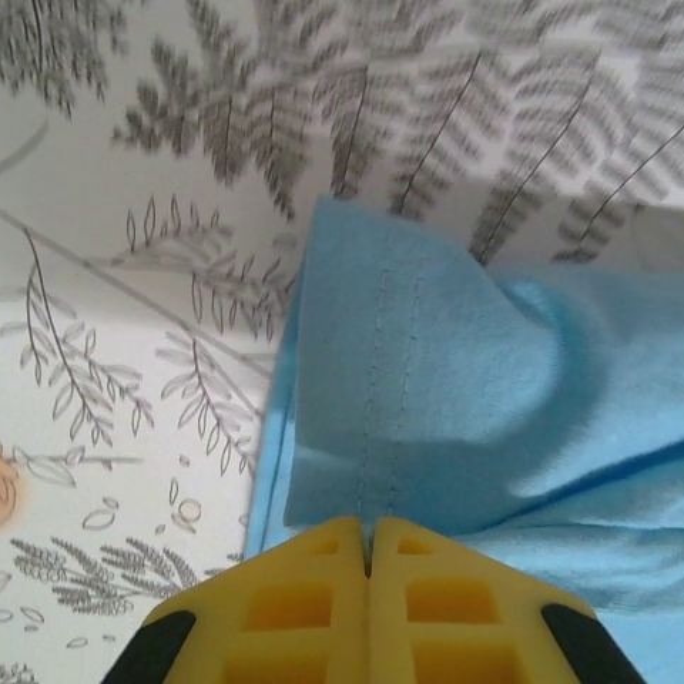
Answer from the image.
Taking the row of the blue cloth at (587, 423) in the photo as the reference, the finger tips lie below it.
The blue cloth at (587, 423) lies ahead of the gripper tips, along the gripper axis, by 2.9 cm.
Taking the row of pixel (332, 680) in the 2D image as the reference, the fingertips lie above it.
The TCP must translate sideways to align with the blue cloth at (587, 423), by 4.7 cm to the right.
